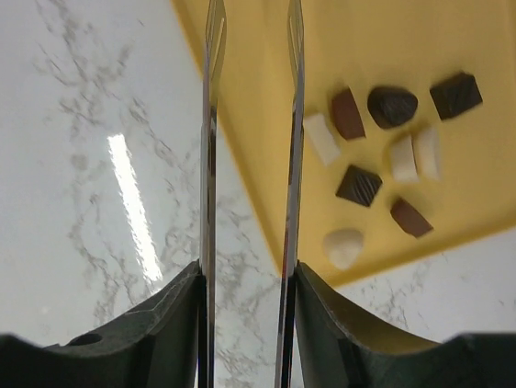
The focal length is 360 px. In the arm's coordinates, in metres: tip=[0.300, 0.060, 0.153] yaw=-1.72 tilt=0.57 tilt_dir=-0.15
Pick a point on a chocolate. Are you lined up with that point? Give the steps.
Chocolate: pixel (456, 95)
Spot straight below the gripper: (248, 197)
Offset right in the picture ≈ 0.147 m
Offset up in the picture ≈ 0.073 m
Picture right, in the arm's axes = (cos(yaw), sin(yaw)) = (cos(-1.72), sin(-1.72)) = (-0.149, -0.989)
Picture up, in the arm's axes = (-sin(yaw), cos(yaw)) = (0.989, -0.149)
Move = offset right * picture right + offset up * picture up = 0.147 * (-0.149, -0.989) + 0.073 * (0.989, -0.149) = (0.050, -0.156) m
Target = tip + move = (0.300, 0.060) + (0.050, -0.156) = (0.350, -0.096) m
Distance to move = sqrt(0.050^2 + (-0.156)^2) = 0.164 m
Lined up (within 0.02 m)? 0.164 >= 0.02, so no
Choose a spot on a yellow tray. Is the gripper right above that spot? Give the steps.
Yellow tray: pixel (409, 43)
Spot straight below the gripper: (248, 197)
Offset right in the picture ≈ 0.116 m
Offset up in the picture ≈ 0.108 m
Picture right, in the arm's axes = (cos(yaw), sin(yaw)) = (cos(-1.72), sin(-1.72)) = (-0.149, -0.989)
Picture up, in the arm's axes = (-sin(yaw), cos(yaw)) = (0.989, -0.149)
Move = offset right * picture right + offset up * picture up = 0.116 * (-0.149, -0.989) + 0.108 * (0.989, -0.149) = (0.090, -0.131) m
Target = tip + move = (0.300, 0.060) + (0.090, -0.131) = (0.390, -0.071) m
Distance to move = sqrt(0.090^2 + (-0.131)^2) = 0.159 m
Lined up (within 0.02 m)? 0.159 >= 0.02, so no
